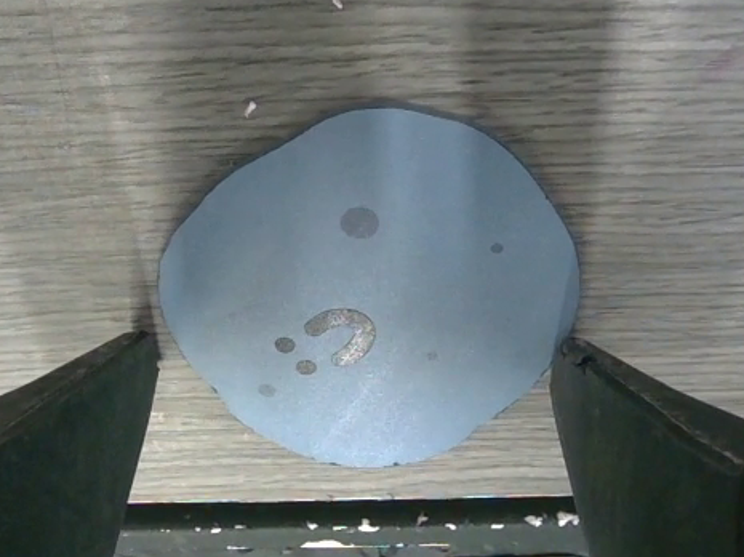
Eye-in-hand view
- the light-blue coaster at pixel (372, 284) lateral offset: Right: 5 mm
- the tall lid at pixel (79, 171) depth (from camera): Tall lid not visible
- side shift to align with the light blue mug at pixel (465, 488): No light blue mug visible
